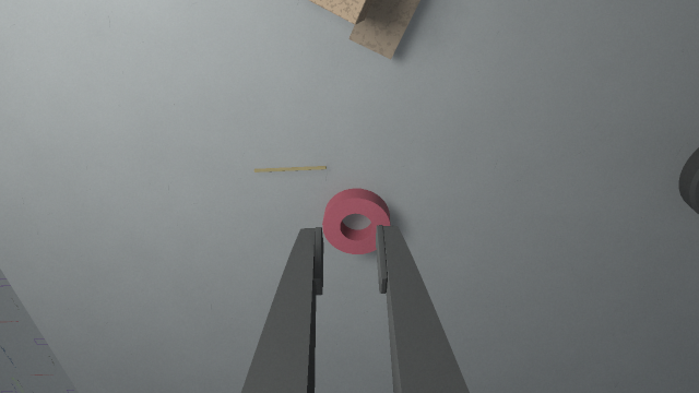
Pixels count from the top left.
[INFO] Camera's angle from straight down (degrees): 31
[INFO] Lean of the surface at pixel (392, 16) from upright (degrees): 90
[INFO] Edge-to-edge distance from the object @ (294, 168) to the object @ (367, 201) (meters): 0.03
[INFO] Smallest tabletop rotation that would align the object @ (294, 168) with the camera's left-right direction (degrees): 4
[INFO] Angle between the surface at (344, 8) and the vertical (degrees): 81
